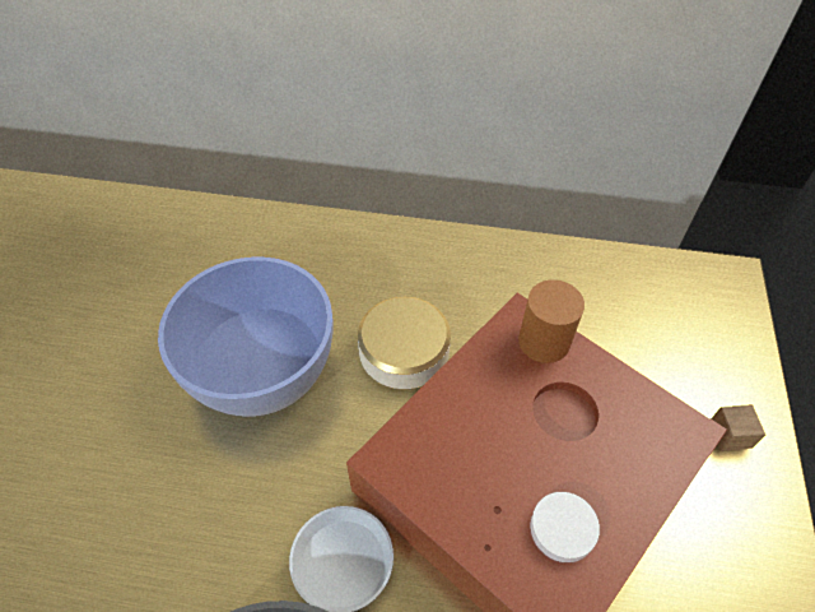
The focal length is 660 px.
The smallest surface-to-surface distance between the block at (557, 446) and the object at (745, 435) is 21mm.
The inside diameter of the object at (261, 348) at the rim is 139mm.
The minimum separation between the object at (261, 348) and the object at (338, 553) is 95mm.
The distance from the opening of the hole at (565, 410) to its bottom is 12mm.
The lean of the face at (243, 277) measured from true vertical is 9 degrees.
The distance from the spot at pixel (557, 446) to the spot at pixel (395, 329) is 179mm.
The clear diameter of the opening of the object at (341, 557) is 74mm.
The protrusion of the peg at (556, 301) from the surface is 56mm.
